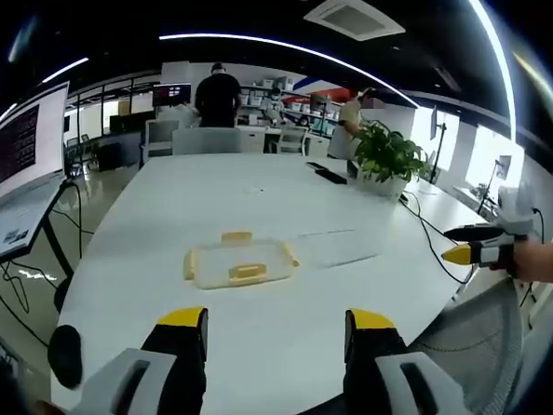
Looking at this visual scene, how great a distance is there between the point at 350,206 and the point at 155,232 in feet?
1.934

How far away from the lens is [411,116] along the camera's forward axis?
4742 mm

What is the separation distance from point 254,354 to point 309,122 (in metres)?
5.217

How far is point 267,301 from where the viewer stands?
271mm

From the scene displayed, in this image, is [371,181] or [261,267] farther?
[371,181]

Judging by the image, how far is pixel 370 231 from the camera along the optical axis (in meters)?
0.507

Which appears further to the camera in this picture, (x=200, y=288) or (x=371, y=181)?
(x=371, y=181)

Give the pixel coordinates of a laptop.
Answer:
(19,167)

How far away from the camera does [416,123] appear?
4.637 m

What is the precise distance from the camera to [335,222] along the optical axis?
52.1 cm

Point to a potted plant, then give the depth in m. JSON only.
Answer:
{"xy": [387, 156], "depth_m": 0.723}

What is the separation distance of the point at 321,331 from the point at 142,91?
6064 mm

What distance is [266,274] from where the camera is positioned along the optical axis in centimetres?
31.9

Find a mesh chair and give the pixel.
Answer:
(476, 334)

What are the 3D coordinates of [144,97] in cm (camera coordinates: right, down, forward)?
(-349.2, -302.3, 376.1)

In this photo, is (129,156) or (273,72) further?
(273,72)

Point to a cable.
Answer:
(429, 238)

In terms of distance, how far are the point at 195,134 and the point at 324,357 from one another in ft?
4.019

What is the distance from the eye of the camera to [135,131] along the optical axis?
3.623m

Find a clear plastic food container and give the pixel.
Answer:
(237, 264)

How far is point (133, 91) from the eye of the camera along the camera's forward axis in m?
3.568

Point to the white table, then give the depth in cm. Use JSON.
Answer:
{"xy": [262, 204], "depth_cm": 56.1}

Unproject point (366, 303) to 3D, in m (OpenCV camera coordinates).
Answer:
(0.153, 0.161, 0.279)
